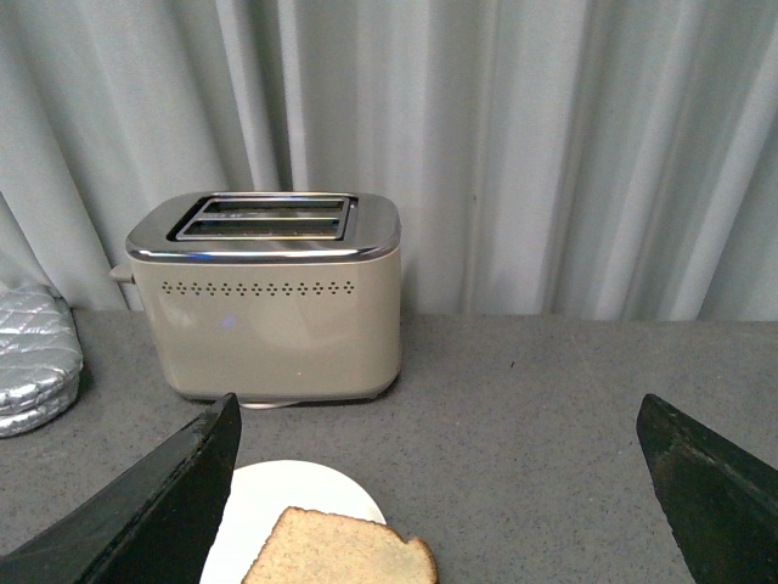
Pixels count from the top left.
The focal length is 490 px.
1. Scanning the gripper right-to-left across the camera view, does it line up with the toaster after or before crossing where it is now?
after
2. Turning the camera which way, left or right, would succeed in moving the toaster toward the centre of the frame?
left
